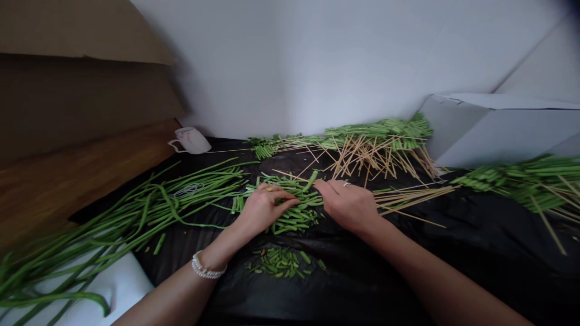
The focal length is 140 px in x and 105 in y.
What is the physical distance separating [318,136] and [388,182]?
1.028 feet

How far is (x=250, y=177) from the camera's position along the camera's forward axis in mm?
434

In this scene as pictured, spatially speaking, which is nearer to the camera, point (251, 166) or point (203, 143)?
point (251, 166)

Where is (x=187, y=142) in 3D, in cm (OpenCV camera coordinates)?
(-39.8, -10.8, 52.0)

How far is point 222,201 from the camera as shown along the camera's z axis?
1.170 feet

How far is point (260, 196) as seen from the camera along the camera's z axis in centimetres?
25.0

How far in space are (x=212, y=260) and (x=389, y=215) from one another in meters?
0.34

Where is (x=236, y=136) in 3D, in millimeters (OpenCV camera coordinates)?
(-259, -168, 623)

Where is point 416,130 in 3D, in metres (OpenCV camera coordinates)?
(0.371, -0.140, 0.432)

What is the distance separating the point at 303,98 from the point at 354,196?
534mm

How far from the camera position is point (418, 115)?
0.50 meters

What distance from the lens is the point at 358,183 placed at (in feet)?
1.31

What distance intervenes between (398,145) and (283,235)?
1.477 feet

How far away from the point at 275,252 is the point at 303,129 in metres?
0.56

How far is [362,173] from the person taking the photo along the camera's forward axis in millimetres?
424

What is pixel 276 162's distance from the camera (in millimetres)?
504

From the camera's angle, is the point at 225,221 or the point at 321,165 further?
the point at 321,165

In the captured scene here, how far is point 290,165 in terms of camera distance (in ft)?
1.57

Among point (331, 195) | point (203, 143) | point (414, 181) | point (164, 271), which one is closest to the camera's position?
point (331, 195)

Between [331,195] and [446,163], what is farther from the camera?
[446,163]

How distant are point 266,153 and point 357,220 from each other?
0.42 metres

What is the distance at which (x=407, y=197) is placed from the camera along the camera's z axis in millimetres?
337

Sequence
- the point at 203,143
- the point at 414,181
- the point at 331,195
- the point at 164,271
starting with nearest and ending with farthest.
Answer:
the point at 331,195 < the point at 164,271 < the point at 414,181 < the point at 203,143
